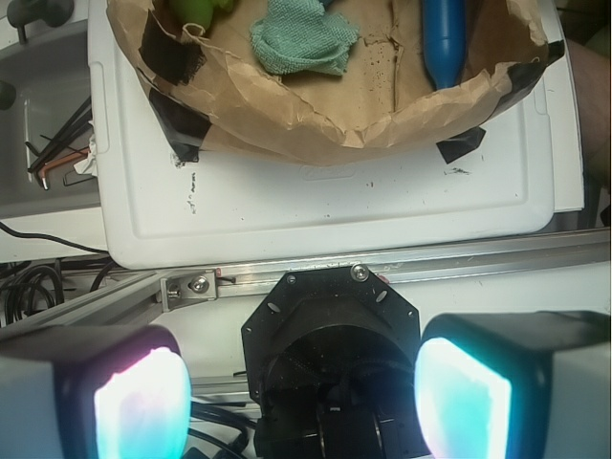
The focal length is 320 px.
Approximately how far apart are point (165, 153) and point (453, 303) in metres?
0.289

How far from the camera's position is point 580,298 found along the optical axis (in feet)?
0.889

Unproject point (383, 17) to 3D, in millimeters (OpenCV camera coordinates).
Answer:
(76, -177, 247)

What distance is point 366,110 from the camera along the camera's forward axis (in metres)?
0.253

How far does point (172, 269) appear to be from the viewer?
28.0 cm

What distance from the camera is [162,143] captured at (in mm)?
278

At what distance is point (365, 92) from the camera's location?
0.829 ft

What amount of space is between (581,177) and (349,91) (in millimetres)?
225

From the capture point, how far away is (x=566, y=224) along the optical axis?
0.265 metres

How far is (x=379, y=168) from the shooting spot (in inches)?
10.61

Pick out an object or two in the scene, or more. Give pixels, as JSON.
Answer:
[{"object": "white tray", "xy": [334, 210]}]

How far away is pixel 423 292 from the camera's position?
0.275 m

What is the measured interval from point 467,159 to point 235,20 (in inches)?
8.93

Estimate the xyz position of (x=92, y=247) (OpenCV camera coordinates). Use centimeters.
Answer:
(-19.5, 1.3, 30.2)

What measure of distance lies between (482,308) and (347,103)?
0.702 ft
